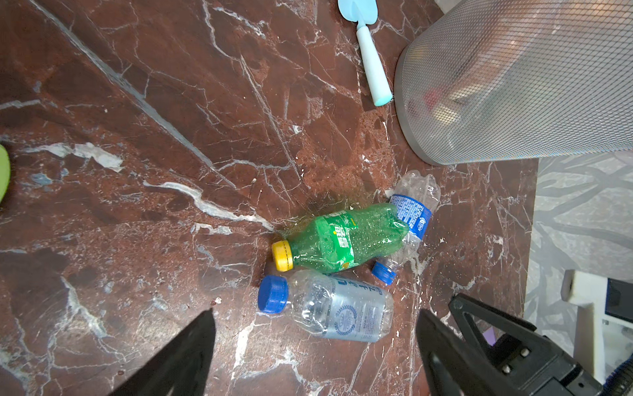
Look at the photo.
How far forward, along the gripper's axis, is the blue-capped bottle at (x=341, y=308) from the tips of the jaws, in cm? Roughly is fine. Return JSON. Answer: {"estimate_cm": 9}
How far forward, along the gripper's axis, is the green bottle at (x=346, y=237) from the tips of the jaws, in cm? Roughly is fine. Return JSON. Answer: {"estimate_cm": 13}
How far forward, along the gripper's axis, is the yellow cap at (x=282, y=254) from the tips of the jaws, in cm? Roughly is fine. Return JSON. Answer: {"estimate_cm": 12}
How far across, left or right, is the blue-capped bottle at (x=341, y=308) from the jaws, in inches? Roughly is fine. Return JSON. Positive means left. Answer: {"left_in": -1}
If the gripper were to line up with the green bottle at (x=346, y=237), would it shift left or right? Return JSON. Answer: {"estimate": "right"}
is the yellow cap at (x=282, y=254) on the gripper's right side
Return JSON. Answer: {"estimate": false}
